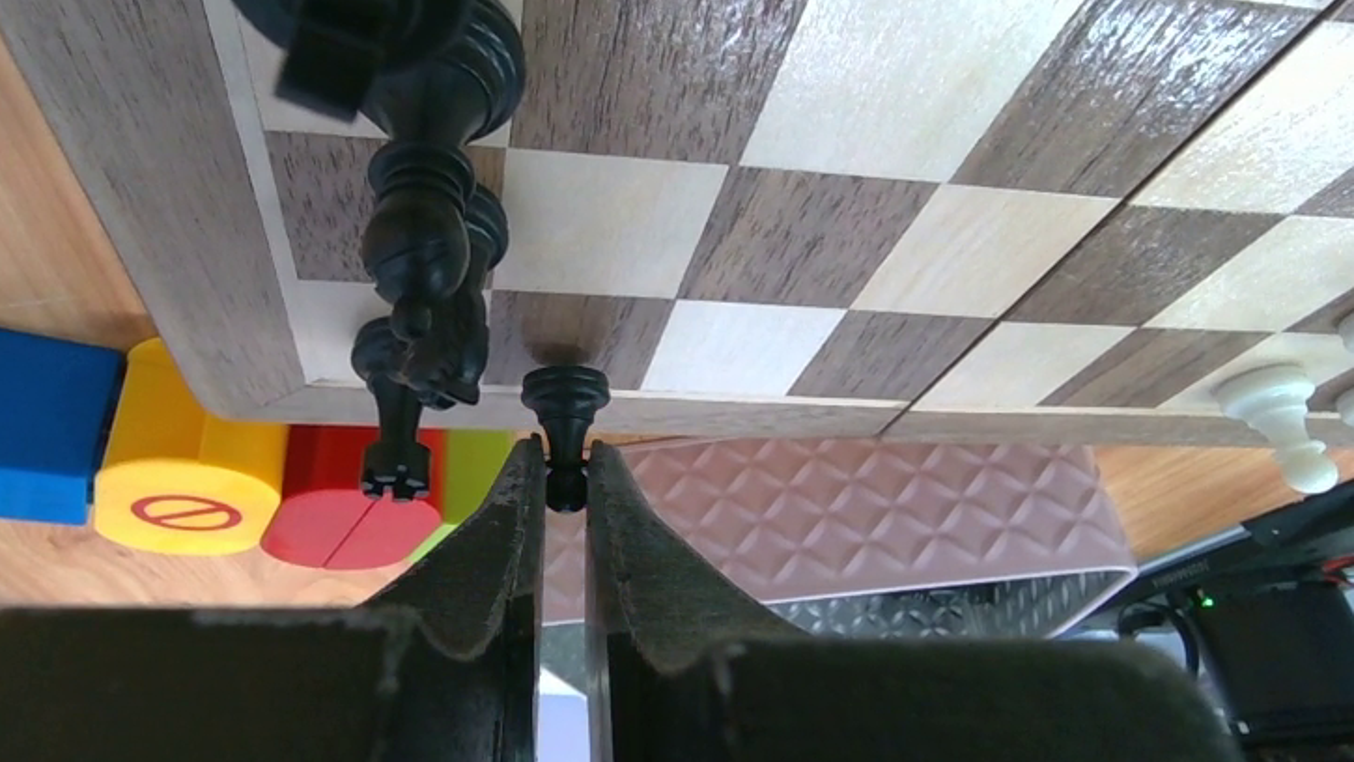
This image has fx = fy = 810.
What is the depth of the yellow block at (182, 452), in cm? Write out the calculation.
True size ≈ 3.6 cm
Opposite edges: (111, 434), (281, 479)
Size in the image = sqrt((281 - 111)^2 + (479 - 434)^2) = 176 px
Depth = focal length * true size / size in the image = 810 * 3.6 / 176 = 16.6 cm
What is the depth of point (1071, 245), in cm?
12.3
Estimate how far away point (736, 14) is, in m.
0.086
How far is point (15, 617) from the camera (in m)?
0.035
